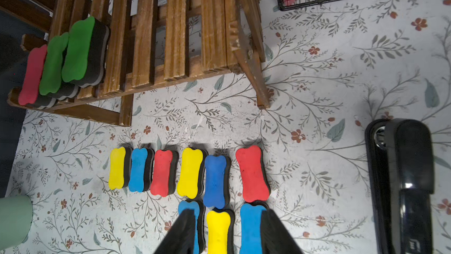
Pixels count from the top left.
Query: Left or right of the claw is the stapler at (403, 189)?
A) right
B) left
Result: A
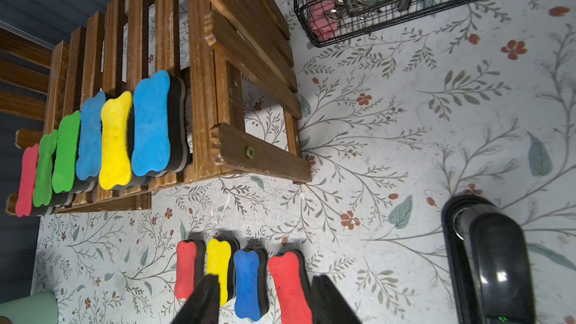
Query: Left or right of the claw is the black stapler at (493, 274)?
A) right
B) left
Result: A
